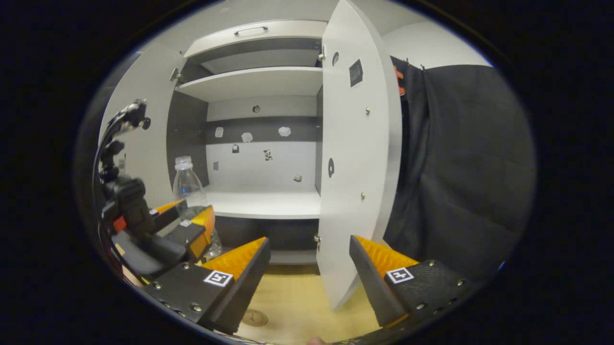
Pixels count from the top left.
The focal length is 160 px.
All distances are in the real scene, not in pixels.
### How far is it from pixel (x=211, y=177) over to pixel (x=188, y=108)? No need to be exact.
It comes to 37 centimeters.

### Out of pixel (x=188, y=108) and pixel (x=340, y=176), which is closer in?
pixel (x=340, y=176)

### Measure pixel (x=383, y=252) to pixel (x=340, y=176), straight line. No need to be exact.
That's roughly 16 centimeters.

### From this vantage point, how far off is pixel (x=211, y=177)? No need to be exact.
Its depth is about 61 centimeters.

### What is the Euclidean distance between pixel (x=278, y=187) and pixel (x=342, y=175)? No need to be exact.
Looks like 43 centimeters.

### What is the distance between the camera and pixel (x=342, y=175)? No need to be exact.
About 24 centimeters from the camera.

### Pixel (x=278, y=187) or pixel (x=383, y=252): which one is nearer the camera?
The closer one is pixel (x=383, y=252).

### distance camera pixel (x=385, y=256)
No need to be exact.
9 centimeters.

